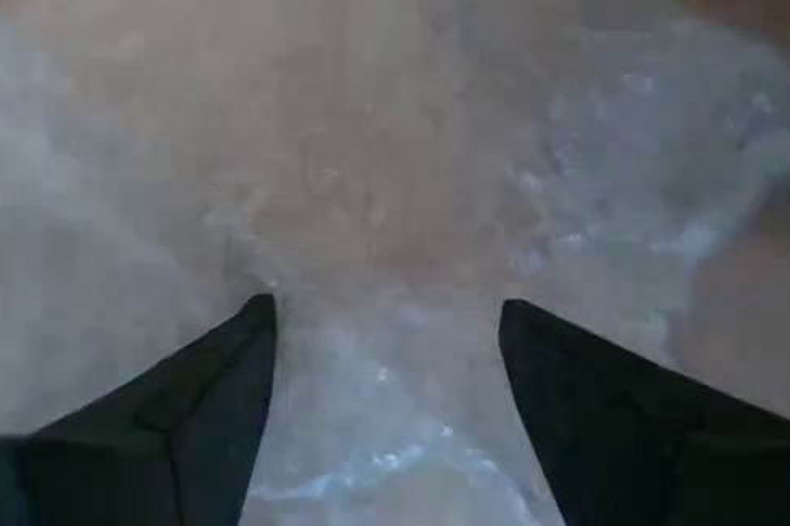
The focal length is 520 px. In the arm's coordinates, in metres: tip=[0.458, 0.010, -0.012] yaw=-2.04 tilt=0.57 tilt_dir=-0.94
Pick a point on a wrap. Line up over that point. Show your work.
Wrap: at (382, 416)
Going straight down, the gripper lands at: (399, 327)
Offset right in the image ≈ -0.003 m
Offset up in the image ≈ -0.018 m
Image right, in the arm's axes = (cos(yaw), sin(yaw)) = (cos(-2.04), sin(-2.04)) = (-0.452, -0.892)
Image up, in the arm's axes = (-sin(yaw), cos(yaw)) = (0.892, -0.452)
Move = offset right × image right + offset up × image up = -0.003 × (-0.452, -0.892) + (-0.018) × (0.892, -0.452) = (-0.015, 0.011) m
New position = tip + move = (0.458, 0.010) + (-0.015, 0.011) = (0.443, 0.021) m
Distance to move = √((-0.015)² + 0.011²) = 0.019 m
Lined up already (within 0.02 m)? 0.019 < 0.02, so yes
